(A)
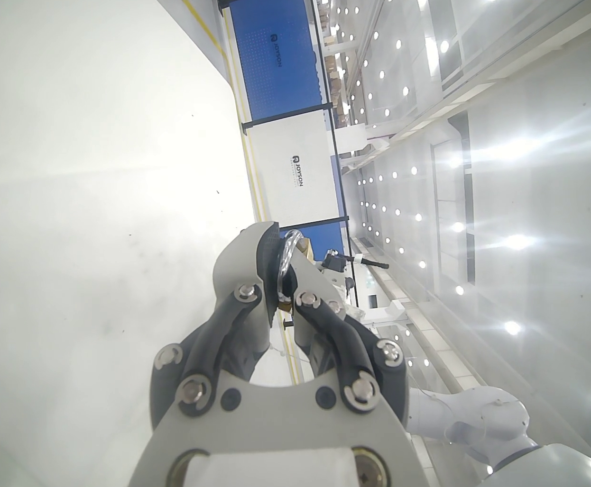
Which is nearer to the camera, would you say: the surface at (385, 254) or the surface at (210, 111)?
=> surface at (210, 111)
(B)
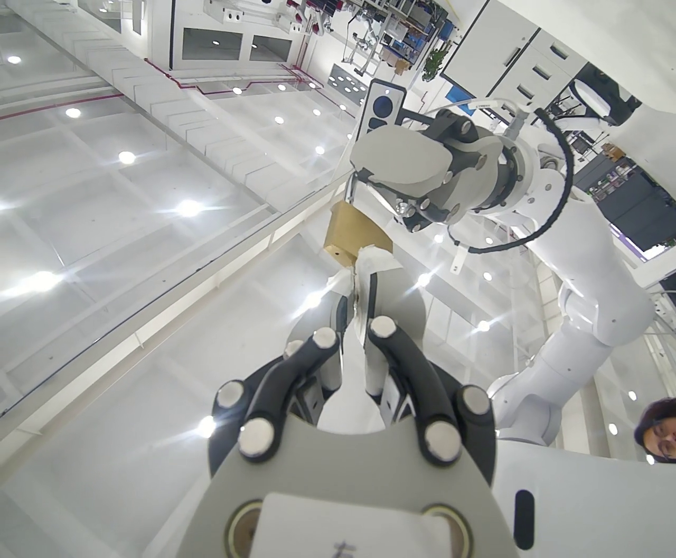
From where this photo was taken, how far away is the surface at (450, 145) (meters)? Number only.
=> 0.16
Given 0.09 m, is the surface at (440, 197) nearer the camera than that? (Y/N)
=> N
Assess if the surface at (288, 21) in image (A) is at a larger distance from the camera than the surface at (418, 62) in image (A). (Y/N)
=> N
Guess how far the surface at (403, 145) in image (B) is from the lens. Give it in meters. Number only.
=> 0.15
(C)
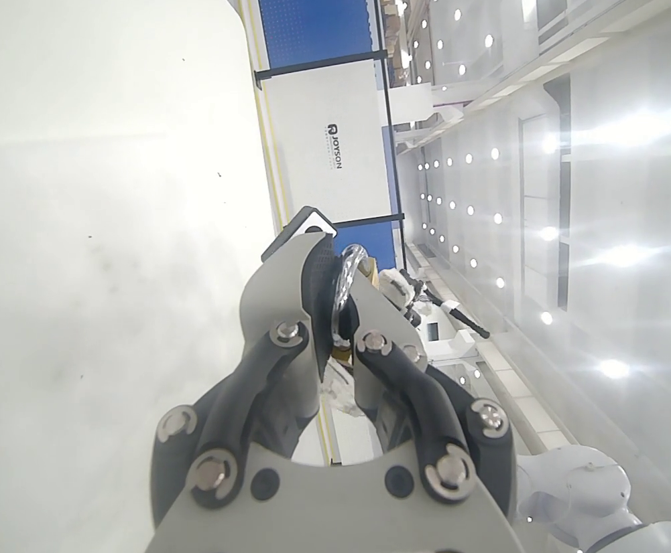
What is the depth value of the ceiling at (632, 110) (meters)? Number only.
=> 3.01
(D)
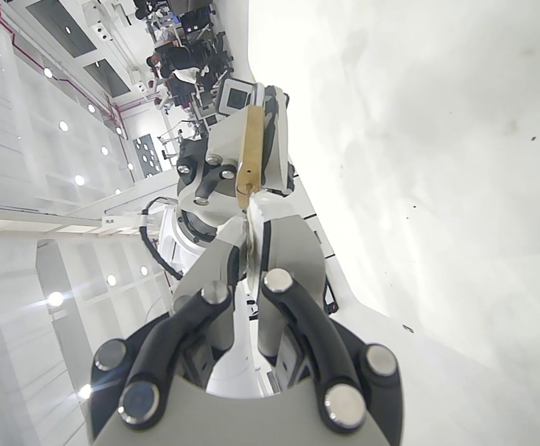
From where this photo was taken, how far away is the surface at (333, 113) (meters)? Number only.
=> 0.37
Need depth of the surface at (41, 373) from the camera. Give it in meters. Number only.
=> 2.55
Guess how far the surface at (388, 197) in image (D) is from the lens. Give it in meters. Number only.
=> 0.33
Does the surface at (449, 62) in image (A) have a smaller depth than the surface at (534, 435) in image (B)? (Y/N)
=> N
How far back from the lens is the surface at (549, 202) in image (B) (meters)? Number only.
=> 0.25
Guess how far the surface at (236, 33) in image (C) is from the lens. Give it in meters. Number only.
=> 0.53
